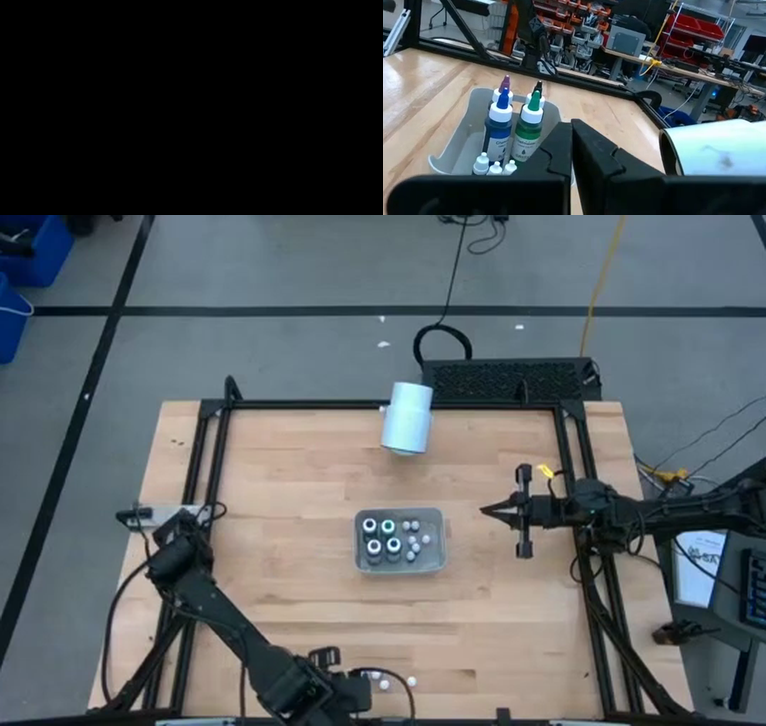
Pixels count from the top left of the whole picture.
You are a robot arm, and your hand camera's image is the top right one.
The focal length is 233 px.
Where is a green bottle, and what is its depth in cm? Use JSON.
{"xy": [529, 130], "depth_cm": 29.6}
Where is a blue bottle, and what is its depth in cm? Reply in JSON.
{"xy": [498, 128], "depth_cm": 28.3}
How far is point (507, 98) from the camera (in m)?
0.284
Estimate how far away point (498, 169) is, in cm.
26.7
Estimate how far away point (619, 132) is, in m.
0.534
